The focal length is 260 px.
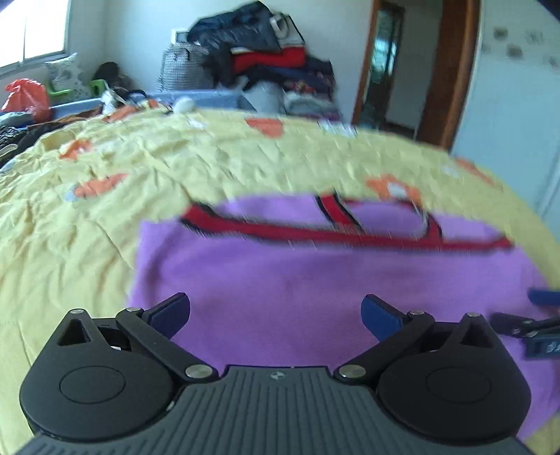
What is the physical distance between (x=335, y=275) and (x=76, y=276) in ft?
0.751

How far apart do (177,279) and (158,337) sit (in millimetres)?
123

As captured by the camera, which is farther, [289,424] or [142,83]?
[142,83]

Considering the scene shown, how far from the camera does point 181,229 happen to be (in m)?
0.220

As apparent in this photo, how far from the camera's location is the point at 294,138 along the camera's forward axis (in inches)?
19.96

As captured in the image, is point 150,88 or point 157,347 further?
point 150,88

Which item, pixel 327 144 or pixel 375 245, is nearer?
pixel 375 245

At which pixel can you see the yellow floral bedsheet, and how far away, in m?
(87, 228), 0.228 m

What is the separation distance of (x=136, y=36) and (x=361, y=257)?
296.7 centimetres

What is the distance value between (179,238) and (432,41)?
4.326 metres

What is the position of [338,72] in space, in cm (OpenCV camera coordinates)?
(55.2, -145.1, 196.9)

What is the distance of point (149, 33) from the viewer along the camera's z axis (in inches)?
70.23

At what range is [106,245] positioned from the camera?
8.44 inches

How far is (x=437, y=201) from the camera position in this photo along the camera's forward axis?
36.5cm

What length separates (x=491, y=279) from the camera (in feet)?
0.711

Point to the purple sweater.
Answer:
[280,276]

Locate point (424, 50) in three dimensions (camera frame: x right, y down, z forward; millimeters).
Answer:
(2164, -2692, 2658)

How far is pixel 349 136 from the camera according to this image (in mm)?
578

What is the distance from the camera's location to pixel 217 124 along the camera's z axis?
53.0 cm
